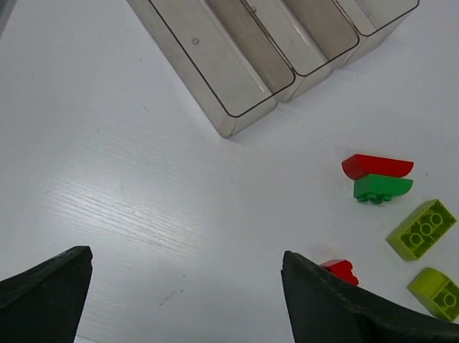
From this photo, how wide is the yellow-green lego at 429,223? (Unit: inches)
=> 1.5
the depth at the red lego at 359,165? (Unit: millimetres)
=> 358
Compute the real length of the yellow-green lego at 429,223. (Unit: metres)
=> 0.069
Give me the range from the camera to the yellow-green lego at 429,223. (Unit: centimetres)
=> 36.8
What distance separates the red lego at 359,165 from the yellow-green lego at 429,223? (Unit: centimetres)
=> 9.9
